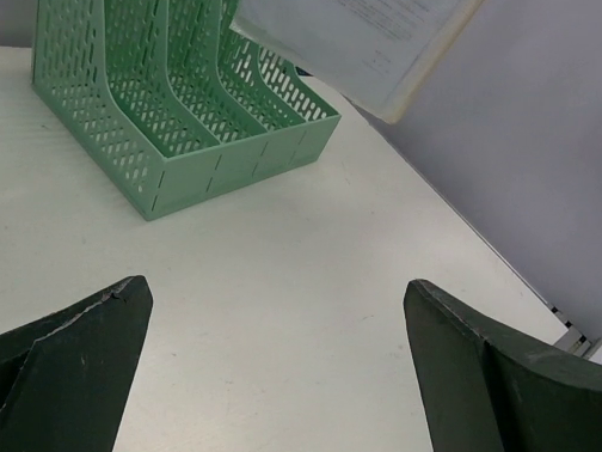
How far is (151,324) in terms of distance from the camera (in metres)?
0.435

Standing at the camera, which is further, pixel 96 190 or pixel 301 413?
pixel 96 190

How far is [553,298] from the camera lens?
80.5 cm

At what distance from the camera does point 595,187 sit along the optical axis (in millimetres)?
737

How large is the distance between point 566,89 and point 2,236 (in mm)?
797

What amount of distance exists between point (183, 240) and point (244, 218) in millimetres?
95

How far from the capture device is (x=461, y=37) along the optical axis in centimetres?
84.7

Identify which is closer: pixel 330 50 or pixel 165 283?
pixel 165 283

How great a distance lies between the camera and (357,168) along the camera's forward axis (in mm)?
793

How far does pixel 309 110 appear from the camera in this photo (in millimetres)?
731

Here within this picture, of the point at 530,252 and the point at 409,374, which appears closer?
the point at 409,374

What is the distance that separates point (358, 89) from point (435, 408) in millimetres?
472

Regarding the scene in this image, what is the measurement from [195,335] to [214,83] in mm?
423

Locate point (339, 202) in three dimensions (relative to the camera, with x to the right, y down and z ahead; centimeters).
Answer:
(5.8, -3.4, 70.3)

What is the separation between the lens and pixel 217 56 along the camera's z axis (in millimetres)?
740

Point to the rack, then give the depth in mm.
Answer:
[159,99], 683 mm

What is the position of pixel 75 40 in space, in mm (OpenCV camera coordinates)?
(-242, -200, 500)

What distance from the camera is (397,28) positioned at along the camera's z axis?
0.498 metres
